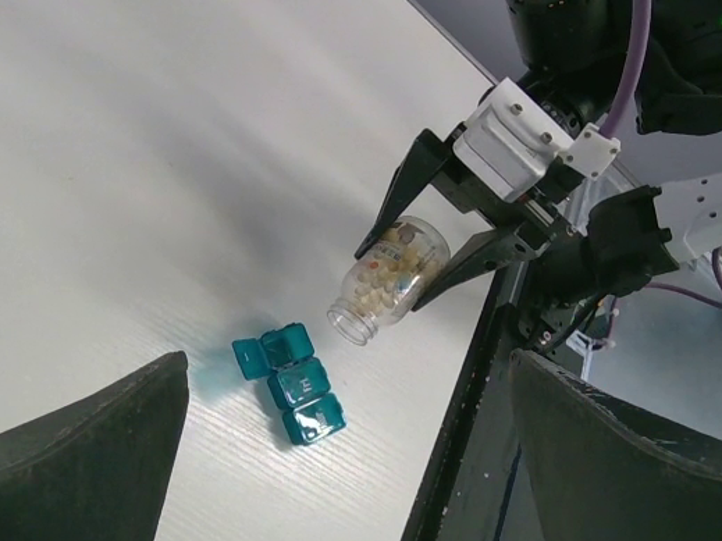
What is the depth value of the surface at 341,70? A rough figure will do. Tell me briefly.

Seen from the camera, the surface at 341,70 lies at a depth of 58 centimetres.

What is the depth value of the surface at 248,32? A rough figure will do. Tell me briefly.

Seen from the camera, the surface at 248,32 lies at a depth of 53 centimetres.

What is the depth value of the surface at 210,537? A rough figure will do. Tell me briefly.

Seen from the camera, the surface at 210,537 lies at a depth of 35 centimetres.

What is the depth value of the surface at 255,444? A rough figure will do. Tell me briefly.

Seen from the camera, the surface at 255,444 lies at a depth of 39 centimetres.

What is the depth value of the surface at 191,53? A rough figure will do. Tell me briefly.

Seen from the camera, the surface at 191,53 lies at a depth of 48 centimetres.

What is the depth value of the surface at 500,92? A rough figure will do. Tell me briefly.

Seen from the camera, the surface at 500,92 lies at a depth of 27 centimetres.

